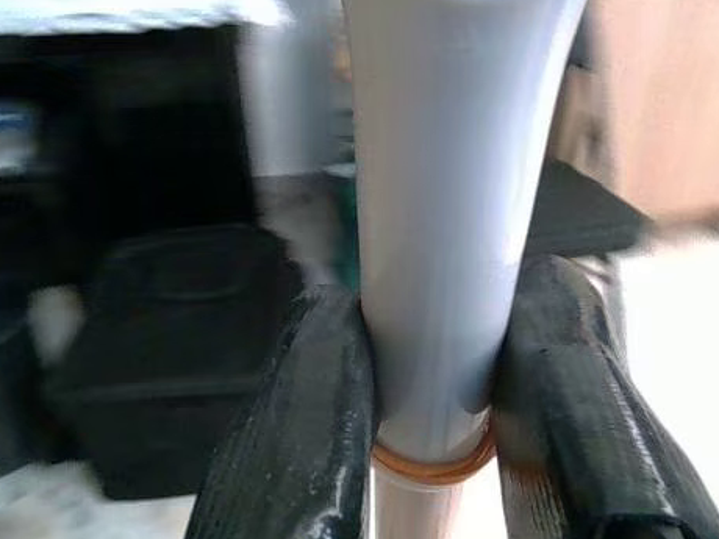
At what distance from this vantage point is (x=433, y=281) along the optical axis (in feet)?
0.244

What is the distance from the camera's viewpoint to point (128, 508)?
943 millimetres

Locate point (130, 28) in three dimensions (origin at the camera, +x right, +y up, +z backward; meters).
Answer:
(-0.340, 0.358, -0.948)

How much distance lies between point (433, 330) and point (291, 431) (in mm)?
24

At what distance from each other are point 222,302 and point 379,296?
956 millimetres

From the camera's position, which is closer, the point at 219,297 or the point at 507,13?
the point at 507,13

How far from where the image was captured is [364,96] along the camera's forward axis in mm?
67

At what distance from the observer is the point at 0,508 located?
0.949 m

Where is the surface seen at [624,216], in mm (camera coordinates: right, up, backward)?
(389, 78, -909)

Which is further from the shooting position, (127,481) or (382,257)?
(127,481)

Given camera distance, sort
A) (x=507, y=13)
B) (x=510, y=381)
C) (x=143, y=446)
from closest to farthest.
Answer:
(x=507, y=13) < (x=510, y=381) < (x=143, y=446)

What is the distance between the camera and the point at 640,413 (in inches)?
2.51

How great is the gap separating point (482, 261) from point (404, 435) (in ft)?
0.114

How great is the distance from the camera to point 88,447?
896 millimetres

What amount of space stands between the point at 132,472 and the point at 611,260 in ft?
2.668

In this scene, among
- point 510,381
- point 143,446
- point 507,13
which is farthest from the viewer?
point 143,446

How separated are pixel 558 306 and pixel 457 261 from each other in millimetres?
21

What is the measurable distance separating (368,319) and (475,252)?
0.067ft

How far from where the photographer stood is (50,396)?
83.8cm

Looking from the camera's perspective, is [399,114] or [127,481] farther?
[127,481]

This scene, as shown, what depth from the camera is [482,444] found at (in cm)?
10.0

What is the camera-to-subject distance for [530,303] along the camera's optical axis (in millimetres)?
86

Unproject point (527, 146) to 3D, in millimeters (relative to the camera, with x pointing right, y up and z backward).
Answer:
(18, 13, -66)
